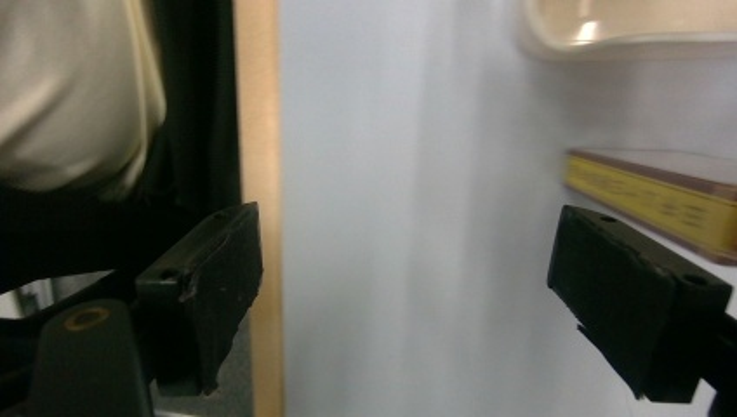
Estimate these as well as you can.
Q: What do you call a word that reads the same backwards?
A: A word that reads the same backwards is called a palindrome.
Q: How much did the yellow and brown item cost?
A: I can't tell its price from the photo.
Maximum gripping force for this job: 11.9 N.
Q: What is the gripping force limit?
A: 11.9 N
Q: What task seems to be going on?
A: The open gripper seems to be positioned over a table, perhaps to pick something up, but the exact task isn't clear.
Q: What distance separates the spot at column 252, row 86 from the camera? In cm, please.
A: I'd say 23.9 centimeters.
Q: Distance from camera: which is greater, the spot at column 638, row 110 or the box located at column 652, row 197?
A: Farther: the spot at column 638, row 110
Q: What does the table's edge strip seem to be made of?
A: The tan edge strip looks like wood or a wood-like material.
